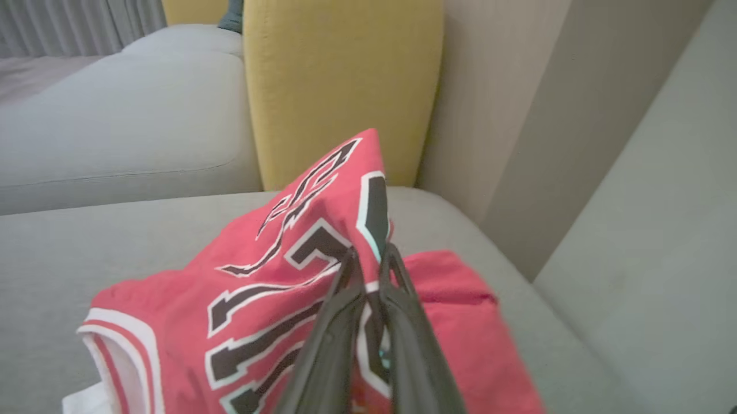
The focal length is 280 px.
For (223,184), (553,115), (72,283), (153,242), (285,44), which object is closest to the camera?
(72,283)

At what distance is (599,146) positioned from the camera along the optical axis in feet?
1.021

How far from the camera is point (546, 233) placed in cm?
39.5

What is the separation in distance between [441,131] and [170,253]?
449 millimetres

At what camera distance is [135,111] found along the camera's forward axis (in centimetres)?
58.2

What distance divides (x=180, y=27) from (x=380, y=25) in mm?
1991

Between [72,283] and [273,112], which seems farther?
[273,112]

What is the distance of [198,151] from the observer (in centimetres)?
51.6

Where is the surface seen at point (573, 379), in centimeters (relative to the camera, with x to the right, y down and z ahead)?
(16.7, 12.2, 22.6)

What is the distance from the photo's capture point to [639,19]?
0.248m

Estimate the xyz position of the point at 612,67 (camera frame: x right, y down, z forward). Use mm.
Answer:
(238, -160, 267)

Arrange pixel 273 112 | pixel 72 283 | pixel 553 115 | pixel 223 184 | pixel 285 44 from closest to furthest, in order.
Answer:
pixel 72 283 → pixel 553 115 → pixel 285 44 → pixel 273 112 → pixel 223 184

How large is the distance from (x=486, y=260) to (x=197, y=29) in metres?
2.199

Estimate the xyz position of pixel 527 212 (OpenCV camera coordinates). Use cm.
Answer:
(21.4, -2.4, 38.3)

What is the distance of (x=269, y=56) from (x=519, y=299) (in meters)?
0.442

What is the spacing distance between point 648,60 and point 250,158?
0.600 metres

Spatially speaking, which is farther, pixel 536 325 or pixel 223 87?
pixel 223 87

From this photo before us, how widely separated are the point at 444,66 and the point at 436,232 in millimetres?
306

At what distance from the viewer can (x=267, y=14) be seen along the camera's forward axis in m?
0.368

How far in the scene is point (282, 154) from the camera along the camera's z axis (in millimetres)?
480

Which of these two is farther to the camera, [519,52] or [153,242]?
[519,52]

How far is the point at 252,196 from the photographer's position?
0.384 metres

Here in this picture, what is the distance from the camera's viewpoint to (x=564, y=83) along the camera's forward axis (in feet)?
0.974
